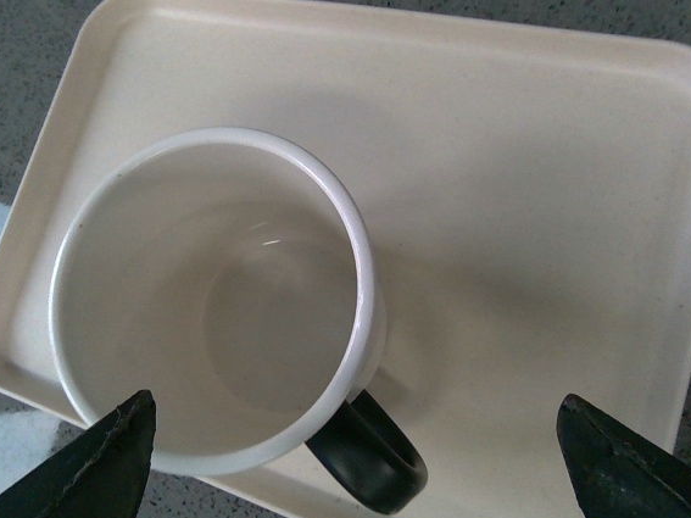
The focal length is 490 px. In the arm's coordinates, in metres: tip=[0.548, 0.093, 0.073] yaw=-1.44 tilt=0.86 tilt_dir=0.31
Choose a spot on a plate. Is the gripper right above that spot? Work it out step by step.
Plate: pixel (512, 184)
Spot straight below the gripper: (368, 417)
Error right in the image ≈ 0.056 m
Error up in the image ≈ 0.101 m
Image right, in the arm's axes = (cos(yaw), sin(yaw)) = (cos(-1.44), sin(-1.44)) = (0.130, -0.991)
Image up, in the arm's axes = (-sin(yaw), cos(yaw)) = (0.991, 0.130)
Move = error right × image right + error up × image up = 0.056 × (0.130, -0.991) + 0.101 × (0.991, 0.130) = (0.107, -0.042) m
New position = tip + move = (0.548, 0.093) + (0.107, -0.042) = (0.655, 0.051) m
Length of the move = √(0.107² + (-0.042)²) = 0.115 m
Lined up (within 0.02 m)? 0.115 ≥ 0.02, so no
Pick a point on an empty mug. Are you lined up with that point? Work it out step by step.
Empty mug: pixel (212, 299)
Spot straight below the gripper: (368, 417)
Error right in the image ≈ -0.076 m
Error up in the image ≈ 0.057 m
Image right, in the arm's axes = (cos(yaw), sin(yaw)) = (cos(-1.44), sin(-1.44)) = (0.130, -0.991)
Image up, in the arm's axes = (-sin(yaw), cos(yaw)) = (0.991, 0.130)
Move = error right × image right + error up × image up = -0.076 × (0.130, -0.991) + 0.057 × (0.991, 0.130) = (0.047, 0.083) m
New position = tip + move = (0.548, 0.093) + (0.047, 0.083) = (0.595, 0.176) m
Length of the move = √(0.047² + 0.083²) = 0.095 m
Lined up (within 0.02 m)? 0.095 ≥ 0.02, so no
